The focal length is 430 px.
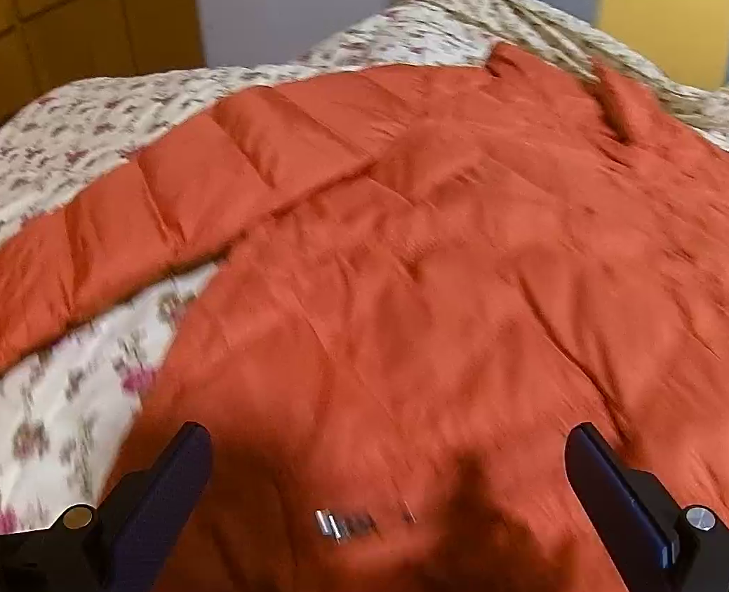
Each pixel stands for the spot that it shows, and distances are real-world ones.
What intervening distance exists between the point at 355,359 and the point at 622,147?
0.312 m

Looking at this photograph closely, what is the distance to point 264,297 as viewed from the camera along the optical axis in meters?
0.193

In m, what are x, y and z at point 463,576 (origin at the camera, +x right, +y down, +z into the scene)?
(0.032, 0.094, 0.121)

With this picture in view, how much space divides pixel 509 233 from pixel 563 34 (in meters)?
0.885

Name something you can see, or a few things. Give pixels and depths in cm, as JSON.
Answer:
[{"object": "bed", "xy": [41, 414], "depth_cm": 18.5}]

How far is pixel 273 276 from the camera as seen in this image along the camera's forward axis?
203mm

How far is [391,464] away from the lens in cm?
15.3

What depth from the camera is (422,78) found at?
358 millimetres

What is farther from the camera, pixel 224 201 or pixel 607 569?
pixel 224 201

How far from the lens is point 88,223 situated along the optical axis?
0.242 metres

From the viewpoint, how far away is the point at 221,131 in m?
0.293

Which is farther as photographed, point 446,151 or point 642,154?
point 642,154

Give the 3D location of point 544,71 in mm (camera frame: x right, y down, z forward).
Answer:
(177, -229, 369)

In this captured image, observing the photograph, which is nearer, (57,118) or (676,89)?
(57,118)

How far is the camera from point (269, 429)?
152 millimetres

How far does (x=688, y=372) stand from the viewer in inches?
6.15

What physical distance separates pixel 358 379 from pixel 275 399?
0.115 feet

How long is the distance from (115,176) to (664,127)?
1.678ft
